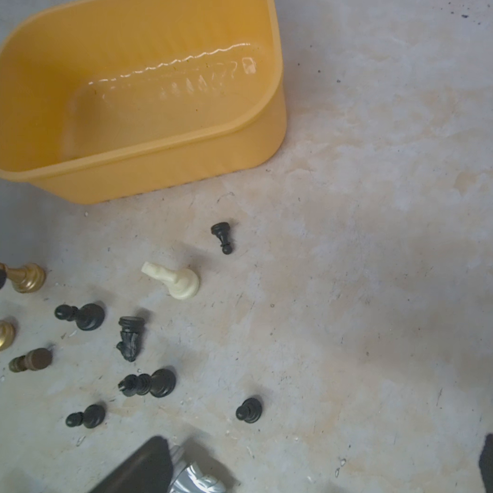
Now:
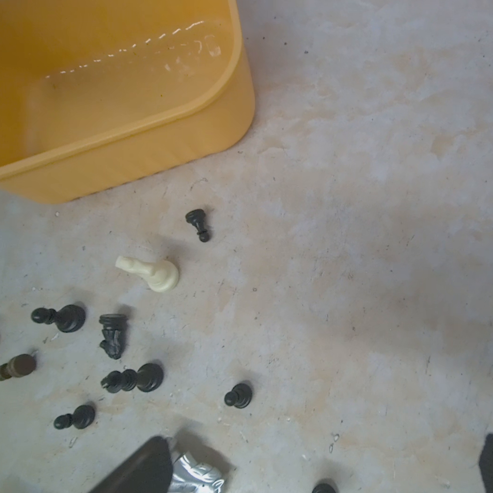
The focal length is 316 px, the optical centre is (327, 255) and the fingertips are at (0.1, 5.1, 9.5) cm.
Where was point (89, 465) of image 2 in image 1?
[95, 466]
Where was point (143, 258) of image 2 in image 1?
[167, 265]
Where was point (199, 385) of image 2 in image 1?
[210, 395]
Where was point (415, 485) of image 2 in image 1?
out of view
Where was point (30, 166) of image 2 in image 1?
[70, 168]
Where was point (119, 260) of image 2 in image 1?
[145, 266]
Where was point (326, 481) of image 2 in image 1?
out of view
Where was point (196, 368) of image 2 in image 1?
[208, 378]
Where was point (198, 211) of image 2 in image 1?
[223, 224]
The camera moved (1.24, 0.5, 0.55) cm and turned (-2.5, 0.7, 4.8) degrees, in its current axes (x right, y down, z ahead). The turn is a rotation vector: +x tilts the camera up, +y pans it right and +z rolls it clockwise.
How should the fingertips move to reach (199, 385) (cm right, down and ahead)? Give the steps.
Same point in image 1: (210, 395)
Lens distortion: small
Corrected for the turn = (210, 395) rotated by (2.5, -0.7, -4.8) degrees = (219, 389)
Shift in x = 219 - 199 = 20 px
Pixels from centre = 219 - 327 = -108 px
Depth = (focal length * move right - pixels from centre * move ahead) / shift = (316 * 1.24 - (-108) * 0.55) / 20 = (391.84 - (-59.4)) / 20 = 451.24 / 20 = 22.6 cm
Right of the camera ≈ -9.2 cm
Down from the camera ≈ 8.6 cm
From the fingertips = (right, down, depth) - fingertips = (-9.2, 8.6, 22.6) - (0.1, 5.1, 9.5) = (-9.3, 3.5, 13.1) cm
Would closing now pinch that exact spot? no
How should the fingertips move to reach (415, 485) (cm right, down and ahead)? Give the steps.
Same point in image 1: out of view, so can't triangulate
Depth ≈ 20.1 cm
Right of the camera ≈ 5.6 cm
Down from the camera ≈ 13.6 cm
From the fingertips = (right, down, depth) - fingertips = (5.6, 13.6, 20.1) - (0.1, 5.1, 9.5) = (5.5, 8.5, 10.6) cm
Would closing now pinch that exact spot? no
